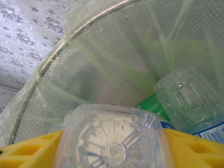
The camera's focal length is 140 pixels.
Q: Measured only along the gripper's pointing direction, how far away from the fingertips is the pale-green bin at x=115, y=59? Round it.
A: 11cm
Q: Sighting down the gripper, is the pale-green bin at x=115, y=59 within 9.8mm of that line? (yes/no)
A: no
